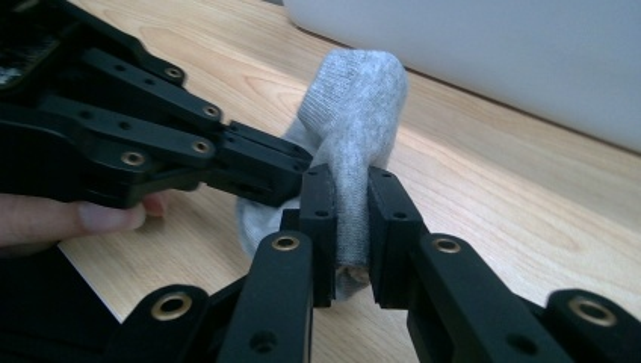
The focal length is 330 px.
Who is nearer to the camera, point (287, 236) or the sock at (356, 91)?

Point (287, 236)

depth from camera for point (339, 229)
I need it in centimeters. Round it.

9 cm

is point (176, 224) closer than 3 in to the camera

No

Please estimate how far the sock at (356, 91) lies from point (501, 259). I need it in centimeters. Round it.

9 cm

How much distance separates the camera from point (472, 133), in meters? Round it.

0.17 m

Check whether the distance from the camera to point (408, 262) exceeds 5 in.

No

